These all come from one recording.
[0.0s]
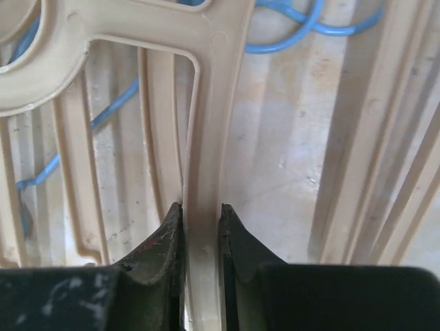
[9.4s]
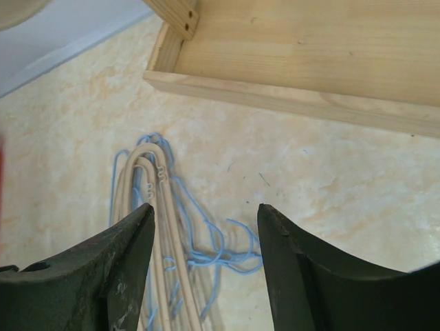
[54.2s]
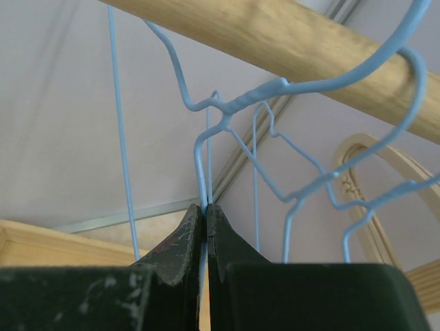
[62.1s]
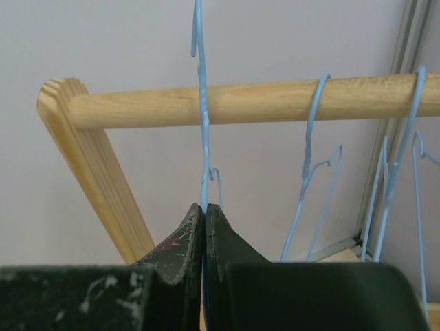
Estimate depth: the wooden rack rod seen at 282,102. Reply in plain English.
The wooden rack rod seen at 282,102 sits about 19.9 cm away.
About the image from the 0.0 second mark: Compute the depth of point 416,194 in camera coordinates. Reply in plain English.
Around 14.9 cm.
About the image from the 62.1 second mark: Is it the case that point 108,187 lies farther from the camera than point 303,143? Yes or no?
no
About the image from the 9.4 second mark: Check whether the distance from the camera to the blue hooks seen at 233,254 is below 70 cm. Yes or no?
yes
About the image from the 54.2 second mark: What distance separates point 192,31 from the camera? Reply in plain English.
Roughly 10.9 cm from the viewpoint.
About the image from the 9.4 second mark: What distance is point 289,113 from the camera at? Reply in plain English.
I'd say 41.6 cm.
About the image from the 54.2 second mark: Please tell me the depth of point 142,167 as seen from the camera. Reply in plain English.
Roughly 58.8 cm from the viewpoint.
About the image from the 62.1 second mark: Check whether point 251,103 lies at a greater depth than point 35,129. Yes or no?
no
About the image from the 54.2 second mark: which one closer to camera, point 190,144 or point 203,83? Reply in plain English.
Point 203,83 is in front.
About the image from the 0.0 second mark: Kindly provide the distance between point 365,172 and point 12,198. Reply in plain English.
I get 19.1 cm.
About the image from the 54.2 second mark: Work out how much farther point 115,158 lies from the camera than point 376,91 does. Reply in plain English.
By about 40.6 cm.
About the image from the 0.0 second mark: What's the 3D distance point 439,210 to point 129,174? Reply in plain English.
Best guess: 16.9 cm.
